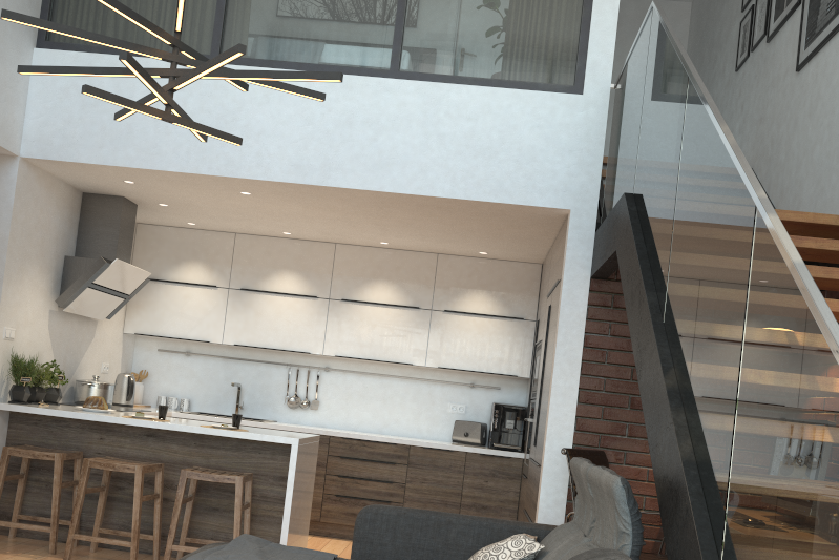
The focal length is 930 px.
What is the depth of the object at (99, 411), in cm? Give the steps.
Opposite edges: (80, 410), (114, 411)
True span ≈ 22.3 cm
Span in the image = sqrt((114 - 80)^2 + (411 - 410)^2) = 34 px
Distance = focal length * true span / span in the image = 930 * 22.3 / 34 = 610.0 cm
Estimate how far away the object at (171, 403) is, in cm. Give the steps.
Opposite edges: (157, 402), (190, 405)
True span ≈ 28.6 cm
Span in the image = sqrt((190 - 157)^2 + (405 - 402)^2) = 33 px
Distance = focal length * true span / span in the image = 930 * 28.6 / 33 = 806.0 cm
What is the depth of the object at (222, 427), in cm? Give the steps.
Opposite edges: (201, 426), (250, 432)
True span ≈ 30.8 cm
Span in the image = sqrt((250 - 201)^2 + (432 - 426)^2) = 49 px
Distance = focal length * true span / span in the image = 930 * 30.8 / 49 = 584.6 cm
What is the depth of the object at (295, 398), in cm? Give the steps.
Opposite edges: (297, 368), (297, 408)
True span ≈ 34.4 cm
Span in the image = 408 - 368 = 40 px
Distance = focal length * true span / span in the image = 930 * 34.4 / 40 = 799.8 cm
